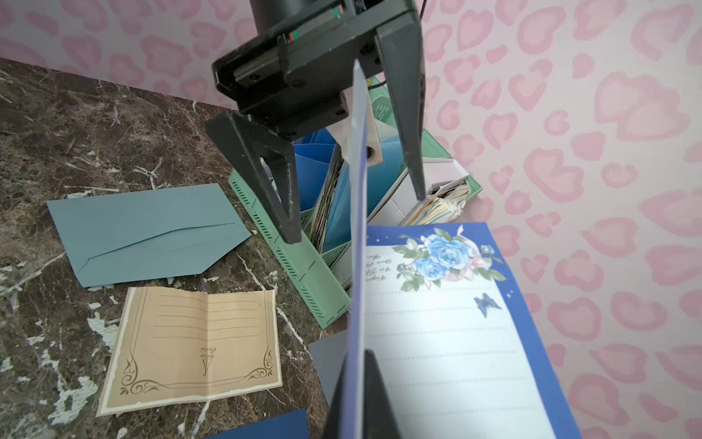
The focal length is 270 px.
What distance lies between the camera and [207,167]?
1.734ft

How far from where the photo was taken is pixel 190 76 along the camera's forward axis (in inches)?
24.87

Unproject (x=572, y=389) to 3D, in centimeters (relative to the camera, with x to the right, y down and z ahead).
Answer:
(38.5, 27.5, 45.4)

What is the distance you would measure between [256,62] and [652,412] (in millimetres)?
663

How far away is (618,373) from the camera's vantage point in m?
0.413

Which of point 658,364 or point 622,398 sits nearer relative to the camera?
point 658,364

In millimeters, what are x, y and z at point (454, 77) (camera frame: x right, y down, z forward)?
(220, -282, 552)

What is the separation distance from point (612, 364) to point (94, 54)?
105.9 cm

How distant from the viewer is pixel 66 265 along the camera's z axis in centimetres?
32.0

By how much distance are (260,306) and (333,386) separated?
156 millimetres

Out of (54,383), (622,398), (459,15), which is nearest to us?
(54,383)

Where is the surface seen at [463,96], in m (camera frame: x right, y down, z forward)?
(0.236, -0.238, 0.542)

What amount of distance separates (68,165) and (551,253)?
775mm

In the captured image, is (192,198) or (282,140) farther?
(192,198)

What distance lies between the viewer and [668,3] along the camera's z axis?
35.5 cm

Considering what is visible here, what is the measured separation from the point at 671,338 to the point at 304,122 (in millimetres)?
576

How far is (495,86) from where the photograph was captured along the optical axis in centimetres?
50.3

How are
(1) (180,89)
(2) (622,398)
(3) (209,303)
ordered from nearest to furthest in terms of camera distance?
(3) (209,303), (2) (622,398), (1) (180,89)

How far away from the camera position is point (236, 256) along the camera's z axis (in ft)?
1.461

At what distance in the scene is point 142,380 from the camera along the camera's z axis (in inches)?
11.13

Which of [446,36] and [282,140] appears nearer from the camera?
[282,140]

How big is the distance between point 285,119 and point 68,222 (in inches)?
14.22

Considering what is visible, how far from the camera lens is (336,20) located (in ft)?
0.444
